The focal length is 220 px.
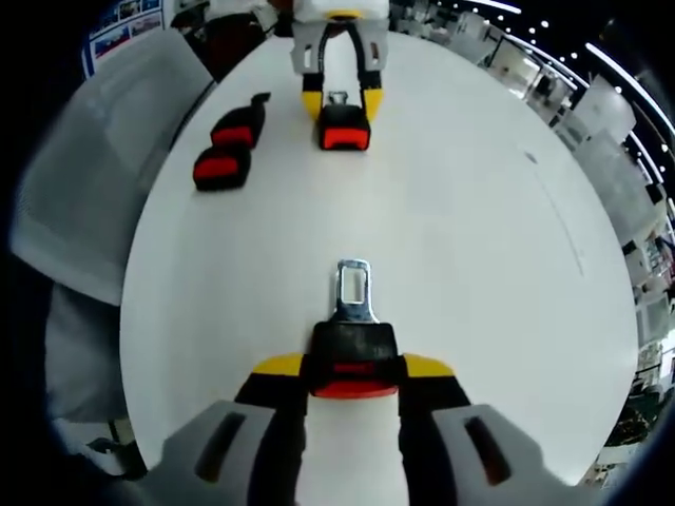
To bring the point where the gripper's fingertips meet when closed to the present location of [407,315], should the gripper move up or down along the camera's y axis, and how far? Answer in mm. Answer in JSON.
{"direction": "up", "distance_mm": 22}

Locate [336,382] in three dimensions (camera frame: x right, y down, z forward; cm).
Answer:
(-0.4, 6.7, 10.8)

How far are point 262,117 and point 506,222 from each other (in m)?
0.304

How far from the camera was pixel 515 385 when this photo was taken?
132 mm

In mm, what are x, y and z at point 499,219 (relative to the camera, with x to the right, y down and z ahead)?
(172, -44, 203)

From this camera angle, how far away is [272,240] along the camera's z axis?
6.39 inches

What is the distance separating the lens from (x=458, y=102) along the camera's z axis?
336mm

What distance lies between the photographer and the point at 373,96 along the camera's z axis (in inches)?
7.48

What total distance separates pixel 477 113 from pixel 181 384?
60.2cm

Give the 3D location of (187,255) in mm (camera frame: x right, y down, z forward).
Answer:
(-127, -3, 149)

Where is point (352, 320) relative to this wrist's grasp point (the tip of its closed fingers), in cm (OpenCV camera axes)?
(0.1, -2.2, 1.4)

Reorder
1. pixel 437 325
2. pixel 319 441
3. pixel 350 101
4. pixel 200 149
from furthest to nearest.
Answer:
1. pixel 350 101
2. pixel 200 149
3. pixel 437 325
4. pixel 319 441

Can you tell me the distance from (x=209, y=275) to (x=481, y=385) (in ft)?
0.750

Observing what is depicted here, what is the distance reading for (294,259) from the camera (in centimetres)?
15.9

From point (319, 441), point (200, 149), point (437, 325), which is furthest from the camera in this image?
point (200, 149)

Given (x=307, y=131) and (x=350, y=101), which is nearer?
(x=307, y=131)

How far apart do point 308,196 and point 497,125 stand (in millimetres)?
447

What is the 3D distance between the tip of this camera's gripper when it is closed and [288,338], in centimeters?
4.3

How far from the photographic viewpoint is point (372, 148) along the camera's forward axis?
0.219 metres

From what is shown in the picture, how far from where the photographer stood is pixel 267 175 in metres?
0.188

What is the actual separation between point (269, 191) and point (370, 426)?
199mm

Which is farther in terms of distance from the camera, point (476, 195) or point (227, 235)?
point (476, 195)

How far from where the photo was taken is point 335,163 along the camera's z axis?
7.96 inches

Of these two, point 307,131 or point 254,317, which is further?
point 307,131

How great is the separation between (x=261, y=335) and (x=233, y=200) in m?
0.117

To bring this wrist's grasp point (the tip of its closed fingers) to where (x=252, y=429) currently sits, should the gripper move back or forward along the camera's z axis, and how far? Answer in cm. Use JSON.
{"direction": "back", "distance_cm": 7.9}

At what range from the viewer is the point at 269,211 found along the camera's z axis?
0.173 meters
